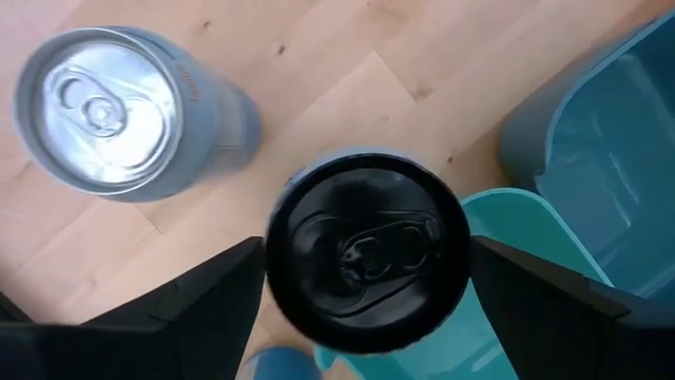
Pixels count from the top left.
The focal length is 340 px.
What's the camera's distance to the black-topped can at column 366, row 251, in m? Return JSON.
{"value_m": 0.091}
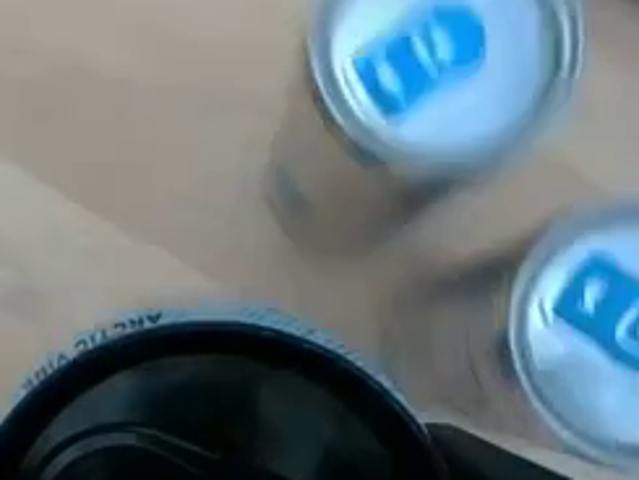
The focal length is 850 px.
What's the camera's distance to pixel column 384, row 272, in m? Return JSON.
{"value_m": 0.304}
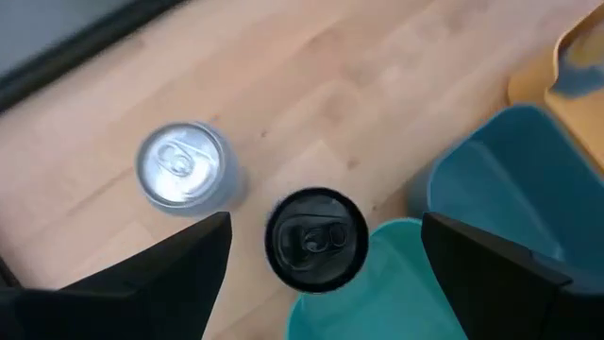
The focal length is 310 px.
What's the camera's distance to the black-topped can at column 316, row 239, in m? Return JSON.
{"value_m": 0.161}
